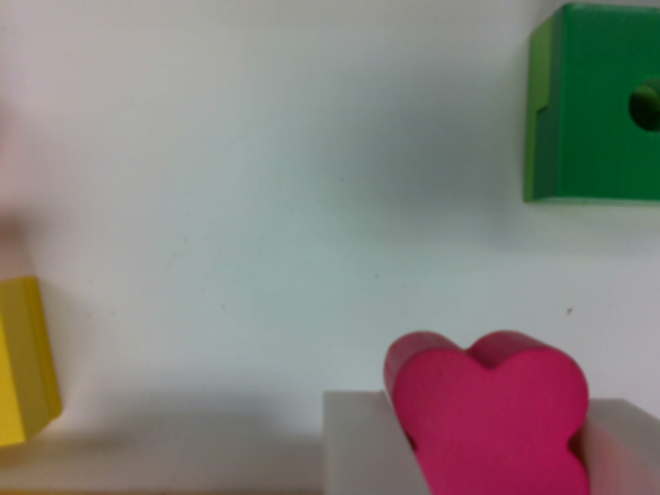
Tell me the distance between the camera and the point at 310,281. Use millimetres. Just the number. 224
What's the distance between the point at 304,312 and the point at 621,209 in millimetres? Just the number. 119
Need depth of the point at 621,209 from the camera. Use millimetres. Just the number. 227
